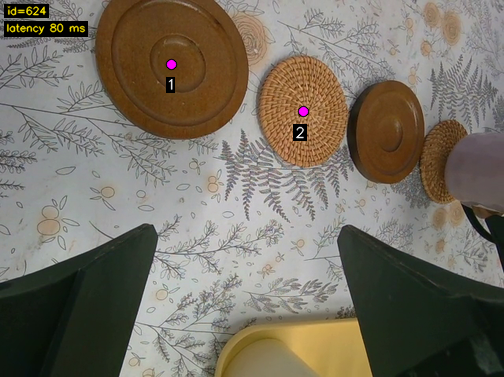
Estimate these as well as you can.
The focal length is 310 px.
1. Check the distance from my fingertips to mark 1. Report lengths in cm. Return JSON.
{"estimate_cm": 14.1}
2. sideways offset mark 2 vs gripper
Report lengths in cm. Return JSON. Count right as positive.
{"right_cm": 4.8}
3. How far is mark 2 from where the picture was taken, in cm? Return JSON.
{"estimate_cm": 27.6}
